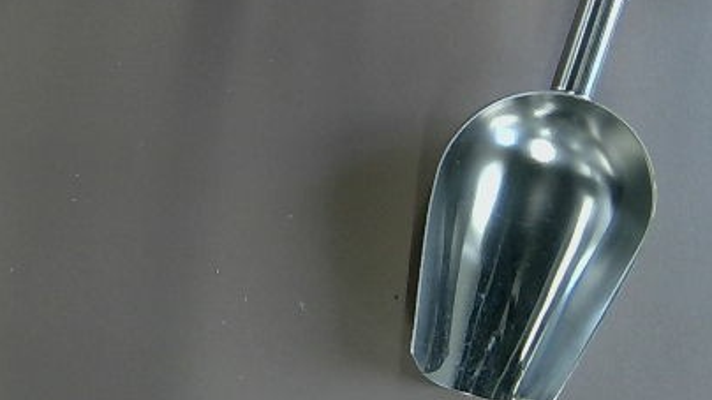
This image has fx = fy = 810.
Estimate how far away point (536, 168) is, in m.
0.38
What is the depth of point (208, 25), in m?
0.41
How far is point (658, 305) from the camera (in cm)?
39.4
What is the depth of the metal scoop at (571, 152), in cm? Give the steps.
True span ≈ 8.4 cm
Opposite edges: (477, 113), (655, 187)
Span in pixels = √((655 − 477)² + (187 − 113)²) = 193 px
Depth = focal length × true span / span in pixels = 810 × 8.4 / 193 = 35.3 cm
